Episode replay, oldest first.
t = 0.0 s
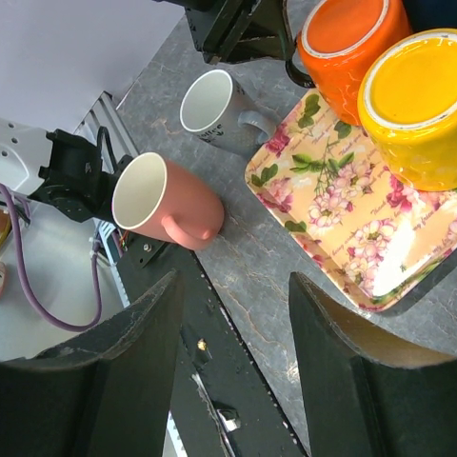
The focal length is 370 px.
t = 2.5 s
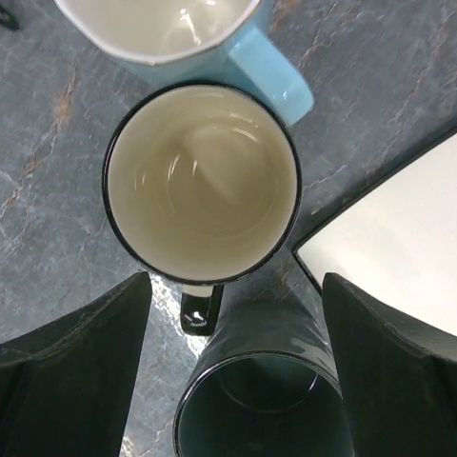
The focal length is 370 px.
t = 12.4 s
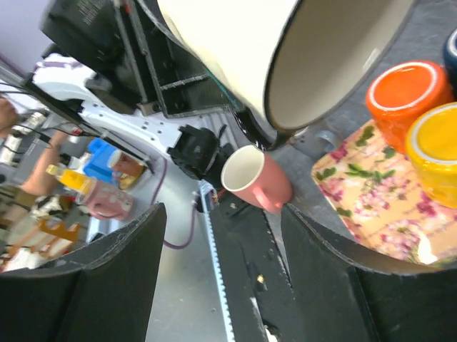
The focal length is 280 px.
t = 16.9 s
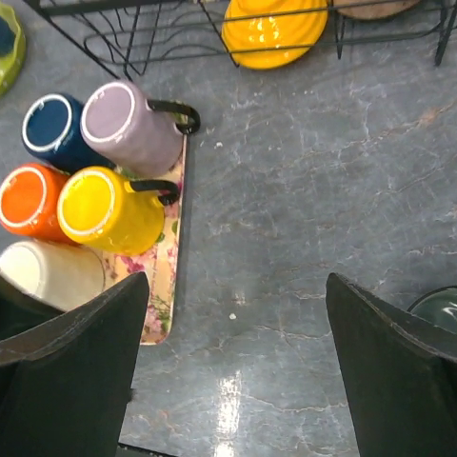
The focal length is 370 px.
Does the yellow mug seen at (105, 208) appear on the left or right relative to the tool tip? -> Left
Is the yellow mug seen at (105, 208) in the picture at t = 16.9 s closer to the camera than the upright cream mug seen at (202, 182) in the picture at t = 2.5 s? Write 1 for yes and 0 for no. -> 0
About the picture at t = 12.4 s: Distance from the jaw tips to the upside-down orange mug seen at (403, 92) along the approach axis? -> Around 19.4 centimetres
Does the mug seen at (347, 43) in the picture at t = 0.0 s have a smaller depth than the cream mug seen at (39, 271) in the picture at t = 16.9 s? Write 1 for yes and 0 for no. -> 1
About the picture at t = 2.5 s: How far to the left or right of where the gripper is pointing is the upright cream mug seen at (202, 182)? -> Left by 2.3 centimetres
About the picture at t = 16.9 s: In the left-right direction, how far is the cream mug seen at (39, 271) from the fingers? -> Left by 20.6 centimetres
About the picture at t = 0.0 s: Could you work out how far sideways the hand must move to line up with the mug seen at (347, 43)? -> Right by 8.3 centimetres
